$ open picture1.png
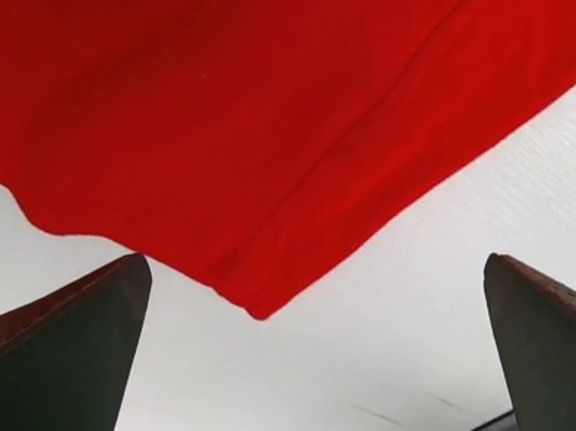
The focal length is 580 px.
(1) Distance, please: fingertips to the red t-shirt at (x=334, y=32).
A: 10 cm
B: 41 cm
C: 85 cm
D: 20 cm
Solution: A
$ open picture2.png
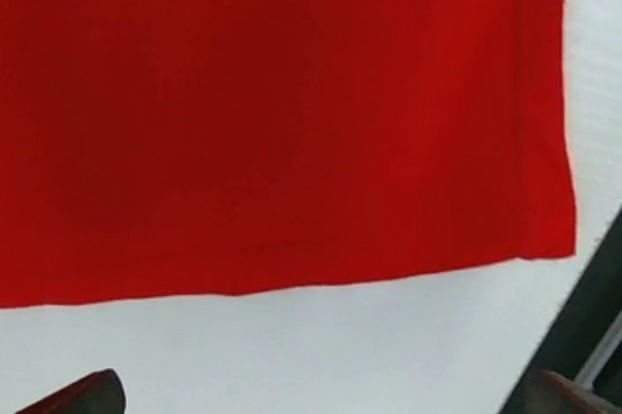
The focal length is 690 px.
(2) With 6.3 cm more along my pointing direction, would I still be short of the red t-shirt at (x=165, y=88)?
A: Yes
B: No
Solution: A
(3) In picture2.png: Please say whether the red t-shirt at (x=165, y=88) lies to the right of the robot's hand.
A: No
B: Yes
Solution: A
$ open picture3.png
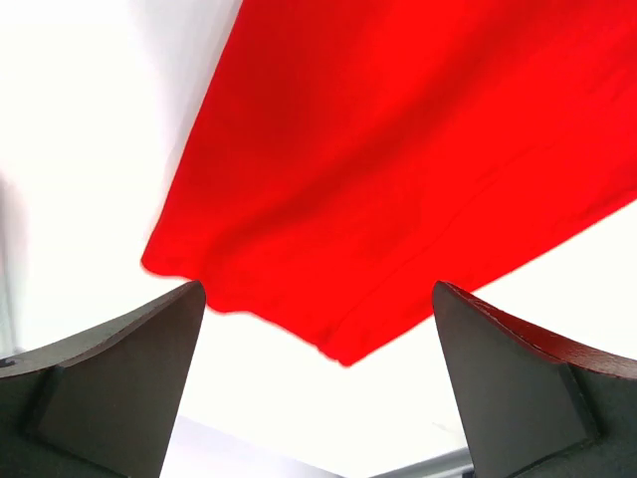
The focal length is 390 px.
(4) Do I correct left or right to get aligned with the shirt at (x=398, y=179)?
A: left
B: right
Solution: B
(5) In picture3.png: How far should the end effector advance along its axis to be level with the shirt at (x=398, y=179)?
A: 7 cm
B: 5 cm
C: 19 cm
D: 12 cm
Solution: A
